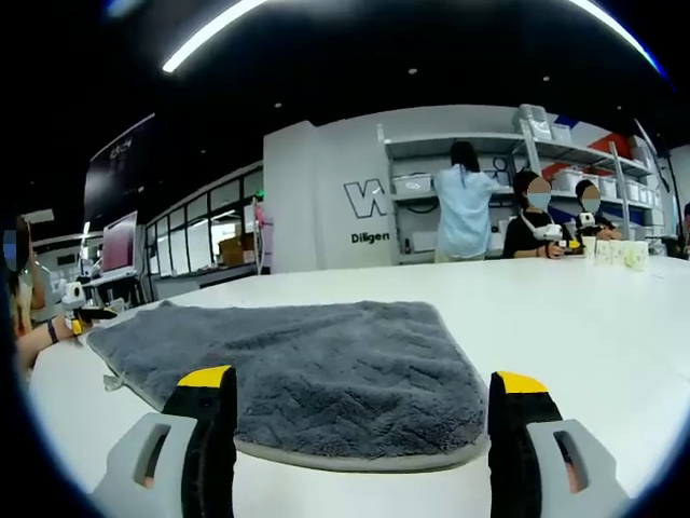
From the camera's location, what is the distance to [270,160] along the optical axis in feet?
8.62

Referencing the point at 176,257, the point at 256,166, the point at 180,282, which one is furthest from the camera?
the point at 176,257

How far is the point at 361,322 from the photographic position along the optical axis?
0.988 ft

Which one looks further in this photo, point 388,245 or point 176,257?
point 176,257

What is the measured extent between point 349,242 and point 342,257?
0.674 ft

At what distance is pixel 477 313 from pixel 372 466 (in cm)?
27.3

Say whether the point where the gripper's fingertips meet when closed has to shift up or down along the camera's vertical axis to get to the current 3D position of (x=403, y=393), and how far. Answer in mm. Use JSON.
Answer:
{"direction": "down", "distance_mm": 30}

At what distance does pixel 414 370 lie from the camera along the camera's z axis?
178 millimetres

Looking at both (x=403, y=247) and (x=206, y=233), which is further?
(x=206, y=233)

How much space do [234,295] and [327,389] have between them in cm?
60.1

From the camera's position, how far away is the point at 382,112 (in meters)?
2.39

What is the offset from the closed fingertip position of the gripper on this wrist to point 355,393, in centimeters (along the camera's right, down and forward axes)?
(-1.3, 3.3, 2.2)

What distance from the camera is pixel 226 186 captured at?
11.945ft

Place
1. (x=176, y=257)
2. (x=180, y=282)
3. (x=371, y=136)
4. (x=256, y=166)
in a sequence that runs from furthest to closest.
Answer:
(x=176, y=257), (x=256, y=166), (x=371, y=136), (x=180, y=282)

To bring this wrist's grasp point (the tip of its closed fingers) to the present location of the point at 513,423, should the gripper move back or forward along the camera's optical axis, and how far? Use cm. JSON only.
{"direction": "back", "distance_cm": 7.4}

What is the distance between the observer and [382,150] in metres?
1.88

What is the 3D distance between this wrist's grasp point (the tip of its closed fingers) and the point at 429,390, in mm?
60

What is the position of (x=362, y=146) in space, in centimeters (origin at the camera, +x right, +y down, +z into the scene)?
(6.2, -152.2, 251.9)

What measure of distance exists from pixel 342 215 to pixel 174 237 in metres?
4.52

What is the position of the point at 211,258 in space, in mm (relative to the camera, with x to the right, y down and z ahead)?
(-2900, -248, 3913)

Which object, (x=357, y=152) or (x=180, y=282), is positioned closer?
(x=180, y=282)

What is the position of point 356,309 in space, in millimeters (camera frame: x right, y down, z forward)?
(-2, 62, 370)

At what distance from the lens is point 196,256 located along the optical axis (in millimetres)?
4025

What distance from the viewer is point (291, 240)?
8.837 ft

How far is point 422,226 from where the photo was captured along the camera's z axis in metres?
2.49

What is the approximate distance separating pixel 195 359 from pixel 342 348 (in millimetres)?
169

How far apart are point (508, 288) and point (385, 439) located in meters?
0.42
